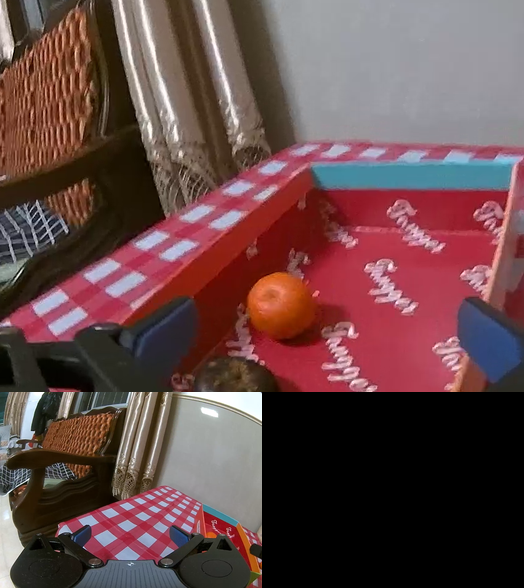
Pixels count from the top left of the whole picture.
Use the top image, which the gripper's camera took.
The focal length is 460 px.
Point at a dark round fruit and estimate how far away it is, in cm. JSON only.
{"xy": [234, 389], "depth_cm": 19.6}
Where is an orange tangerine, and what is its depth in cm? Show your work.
Position in the image: (281, 306)
Edge pixels: (251, 326), (310, 288)
Apparent size = √((310 − 251)² + (326 − 288)²) = 70 px
Real size ≈ 4.1 cm
Depth = focal length × real size / apparent size = 460 × 4.1 / 70 = 26.9 cm
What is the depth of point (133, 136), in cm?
74.5
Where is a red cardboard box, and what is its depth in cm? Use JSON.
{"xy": [279, 220], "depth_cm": 32.7}
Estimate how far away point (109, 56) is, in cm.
73.7
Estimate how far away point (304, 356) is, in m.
0.243
